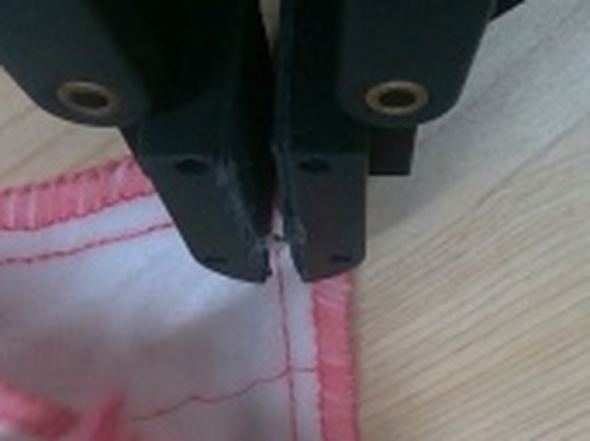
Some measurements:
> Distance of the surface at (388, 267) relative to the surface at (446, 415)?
approx 3.4 centimetres
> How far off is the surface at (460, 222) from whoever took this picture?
About 11.8 centimetres.
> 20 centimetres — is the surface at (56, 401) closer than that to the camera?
Yes
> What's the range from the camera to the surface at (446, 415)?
Around 13.5 centimetres.
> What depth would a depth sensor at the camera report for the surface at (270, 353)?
Approximately 11.3 centimetres.
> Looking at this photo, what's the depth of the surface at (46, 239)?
I'd say 10.5 centimetres.
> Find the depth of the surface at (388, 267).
Depth: 12.2 centimetres.
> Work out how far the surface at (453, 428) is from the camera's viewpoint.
Approximately 13.6 centimetres.
